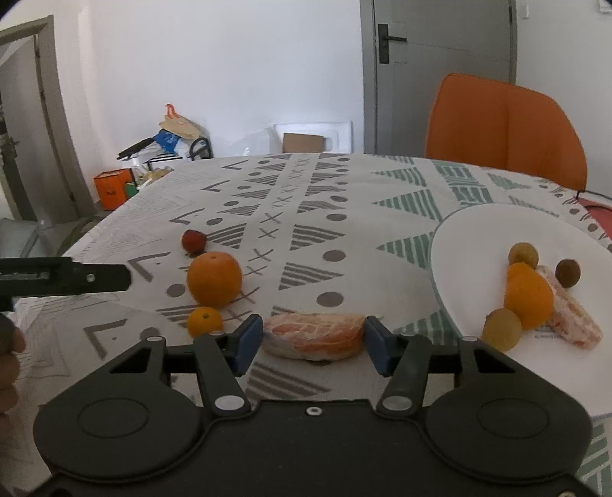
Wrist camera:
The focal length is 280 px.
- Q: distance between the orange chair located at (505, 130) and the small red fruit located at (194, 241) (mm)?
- 719 mm
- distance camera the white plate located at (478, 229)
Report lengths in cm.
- 20.5 cm
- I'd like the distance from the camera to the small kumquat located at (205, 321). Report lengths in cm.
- 16.6 cm
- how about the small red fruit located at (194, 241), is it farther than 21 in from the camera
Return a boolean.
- false
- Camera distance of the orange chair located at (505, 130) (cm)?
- 54.6 cm
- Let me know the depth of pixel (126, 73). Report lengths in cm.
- 142.7 cm
